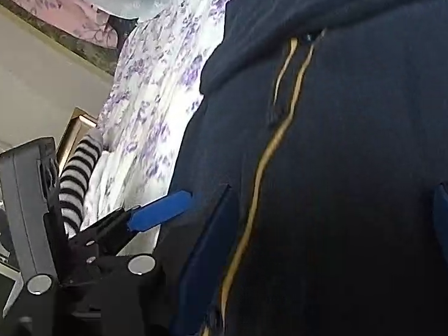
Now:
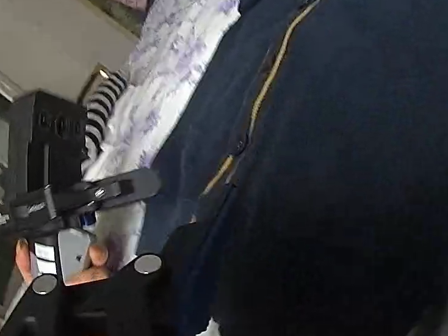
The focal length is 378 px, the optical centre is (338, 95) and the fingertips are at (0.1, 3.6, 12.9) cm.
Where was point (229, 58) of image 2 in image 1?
[198, 163]
